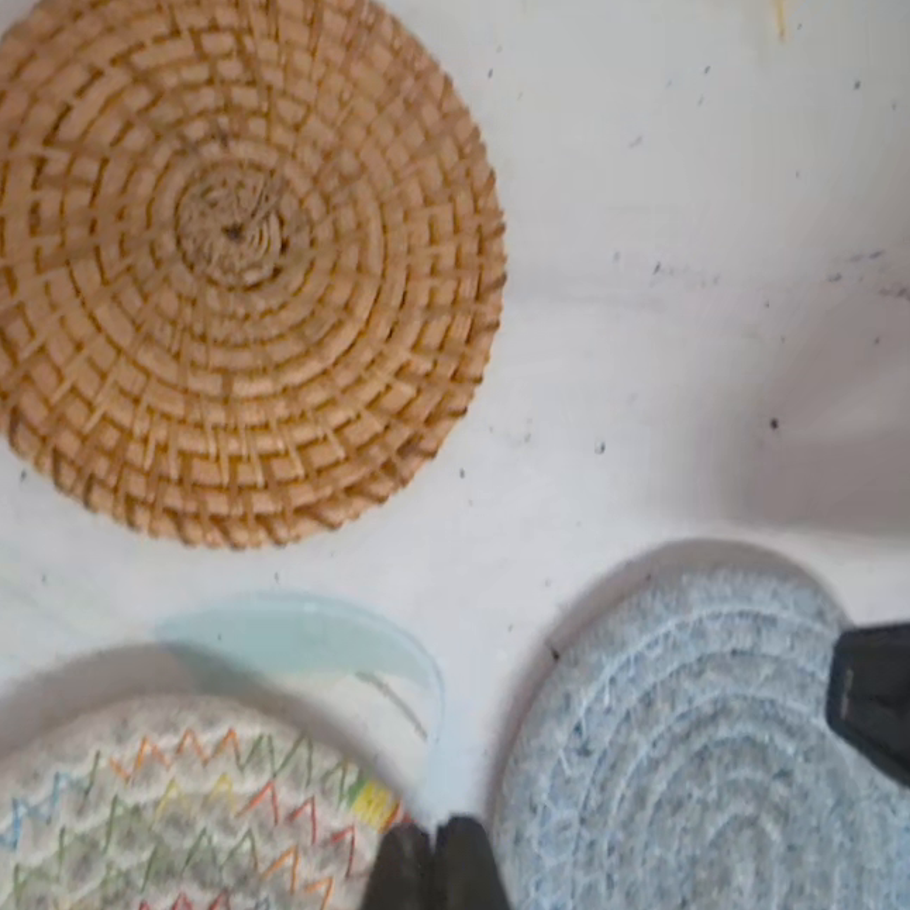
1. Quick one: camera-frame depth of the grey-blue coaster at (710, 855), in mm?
Approximately 193 mm
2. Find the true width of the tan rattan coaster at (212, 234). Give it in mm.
Approximately 106 mm
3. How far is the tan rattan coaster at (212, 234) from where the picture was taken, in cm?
Approximately 17.9 cm
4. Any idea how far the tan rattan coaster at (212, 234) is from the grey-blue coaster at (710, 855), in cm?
Approximately 15.3 cm
